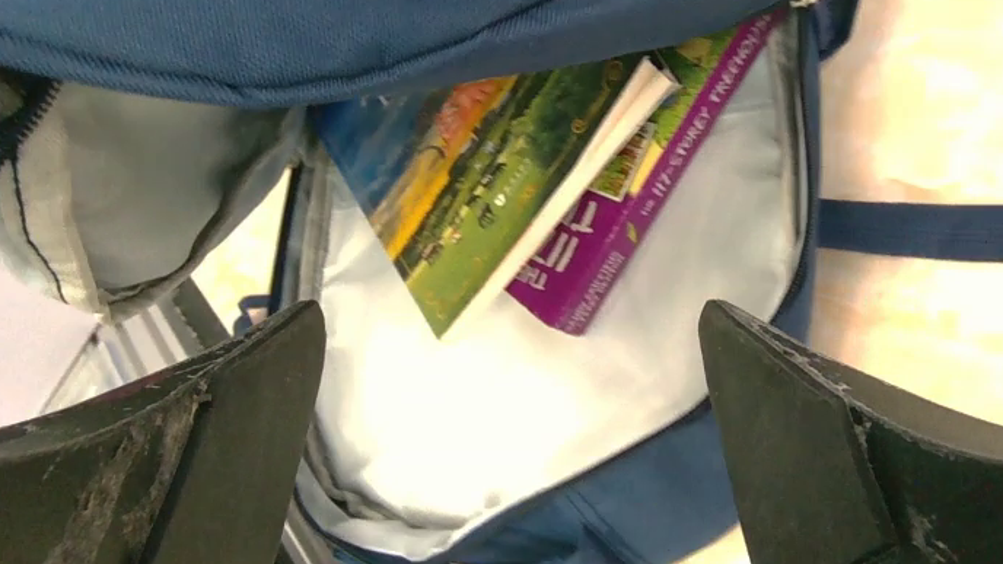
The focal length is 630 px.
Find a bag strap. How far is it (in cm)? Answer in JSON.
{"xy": [974, 229], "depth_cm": 25.4}
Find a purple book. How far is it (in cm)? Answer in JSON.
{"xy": [639, 216], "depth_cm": 29.1}
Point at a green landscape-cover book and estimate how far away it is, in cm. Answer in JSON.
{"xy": [486, 185], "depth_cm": 27.9}
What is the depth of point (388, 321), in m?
0.372
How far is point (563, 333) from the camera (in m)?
0.316
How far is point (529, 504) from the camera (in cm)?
24.9
